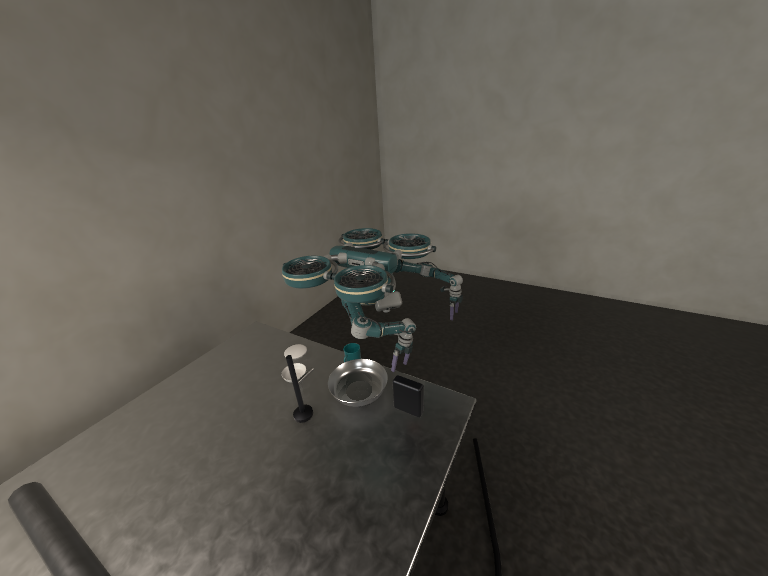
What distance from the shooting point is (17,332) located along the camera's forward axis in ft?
5.896

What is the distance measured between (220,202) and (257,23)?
157.5 centimetres

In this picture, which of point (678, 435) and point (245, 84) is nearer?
point (678, 435)

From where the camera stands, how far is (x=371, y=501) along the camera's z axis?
120.7 cm

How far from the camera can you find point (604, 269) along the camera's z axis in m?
3.908

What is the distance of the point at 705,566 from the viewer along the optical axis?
165.1cm

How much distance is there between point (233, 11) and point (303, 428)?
3170 millimetres

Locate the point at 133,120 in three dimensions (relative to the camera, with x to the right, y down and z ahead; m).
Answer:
(-1.671, -1.117, 2.074)

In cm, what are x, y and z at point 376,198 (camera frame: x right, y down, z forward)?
(-11.8, -140.6, 488.6)

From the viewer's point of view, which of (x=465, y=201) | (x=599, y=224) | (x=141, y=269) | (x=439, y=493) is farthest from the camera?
(x=465, y=201)

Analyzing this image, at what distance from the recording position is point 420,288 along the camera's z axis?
4.545 meters

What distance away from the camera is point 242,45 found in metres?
2.608

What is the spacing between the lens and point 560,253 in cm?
408.0

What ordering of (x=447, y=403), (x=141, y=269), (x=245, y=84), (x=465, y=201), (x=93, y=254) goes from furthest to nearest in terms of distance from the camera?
(x=465, y=201) > (x=245, y=84) > (x=141, y=269) > (x=93, y=254) > (x=447, y=403)

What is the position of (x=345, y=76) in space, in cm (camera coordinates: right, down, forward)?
(-46.5, -255.5, 375.6)

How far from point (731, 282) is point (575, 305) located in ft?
4.858

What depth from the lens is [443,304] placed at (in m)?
4.120

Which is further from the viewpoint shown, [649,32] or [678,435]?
[649,32]

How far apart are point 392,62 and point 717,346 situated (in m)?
4.896

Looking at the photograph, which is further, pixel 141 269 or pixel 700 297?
pixel 700 297

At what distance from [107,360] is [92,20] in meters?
2.130

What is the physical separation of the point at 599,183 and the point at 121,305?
15.496 ft

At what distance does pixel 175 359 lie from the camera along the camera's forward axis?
8.599 ft
